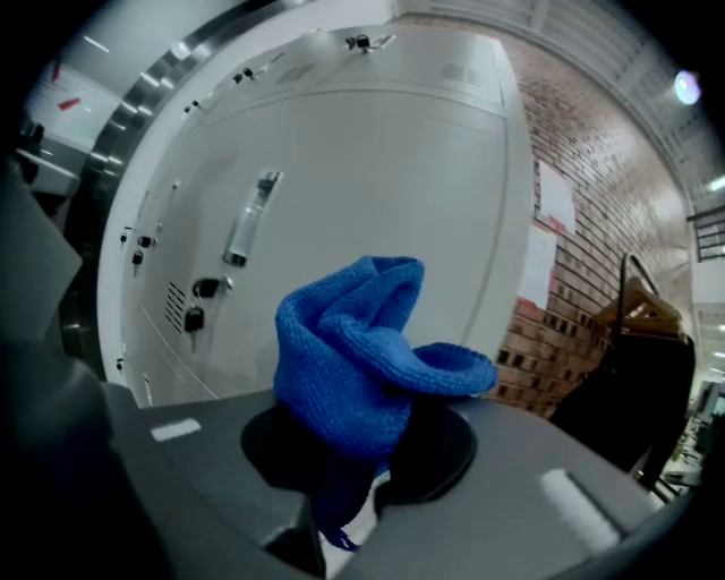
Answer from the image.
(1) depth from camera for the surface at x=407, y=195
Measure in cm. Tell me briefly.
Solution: The z-distance from the camera to the surface at x=407, y=195 is 12.3 cm.
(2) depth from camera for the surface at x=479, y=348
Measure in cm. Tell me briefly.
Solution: The z-distance from the camera to the surface at x=479, y=348 is 10.9 cm.
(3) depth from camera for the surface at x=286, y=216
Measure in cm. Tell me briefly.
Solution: The z-distance from the camera to the surface at x=286, y=216 is 14.2 cm.
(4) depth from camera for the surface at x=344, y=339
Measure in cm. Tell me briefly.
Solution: The z-distance from the camera to the surface at x=344, y=339 is 5.9 cm.
